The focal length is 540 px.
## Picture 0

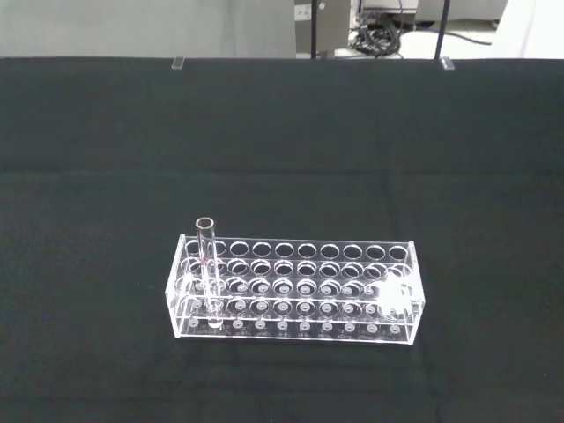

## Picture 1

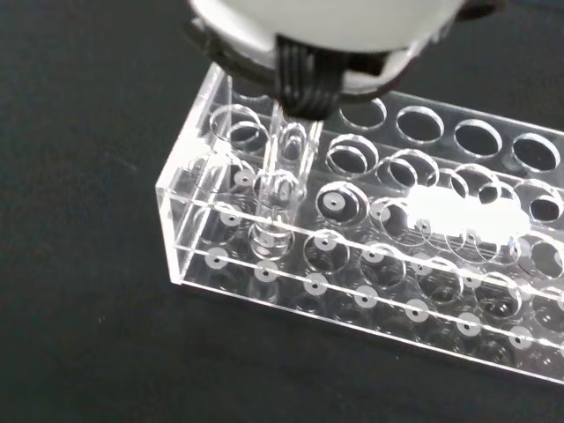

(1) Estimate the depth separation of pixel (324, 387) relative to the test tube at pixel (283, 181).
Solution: 3.3cm.
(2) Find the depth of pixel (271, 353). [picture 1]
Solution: 23.9cm.
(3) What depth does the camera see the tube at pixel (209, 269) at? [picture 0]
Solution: 52.1cm.
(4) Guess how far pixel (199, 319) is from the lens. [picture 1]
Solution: 24.3cm.
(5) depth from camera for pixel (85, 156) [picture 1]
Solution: 28.5cm.
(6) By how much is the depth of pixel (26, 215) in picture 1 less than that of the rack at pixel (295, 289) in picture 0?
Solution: 30.2cm.
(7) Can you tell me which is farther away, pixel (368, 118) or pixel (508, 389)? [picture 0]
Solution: Pixel (368, 118).
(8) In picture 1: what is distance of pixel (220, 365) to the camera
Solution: 23.3cm.
